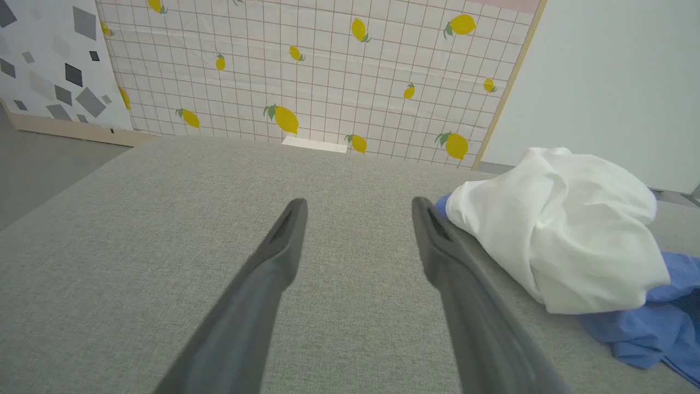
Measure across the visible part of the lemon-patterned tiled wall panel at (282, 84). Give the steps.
True size ≈ 125.8 cm
Edge pixels: (118, 84), (510, 84)
Size in the image = 510 - 118 = 392 px
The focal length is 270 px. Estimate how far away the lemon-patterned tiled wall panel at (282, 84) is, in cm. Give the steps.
Distance = focal length · true size / size in the image = 270 · 125.8 / 392 = 86.6 cm
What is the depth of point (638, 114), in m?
0.955
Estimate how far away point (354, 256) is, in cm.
23.5
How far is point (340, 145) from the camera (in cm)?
92.3
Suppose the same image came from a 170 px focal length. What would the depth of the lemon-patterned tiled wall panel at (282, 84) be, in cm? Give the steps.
Distance = focal length · true size / size in the image = 170 · 125.8 / 392 = 54.6 cm
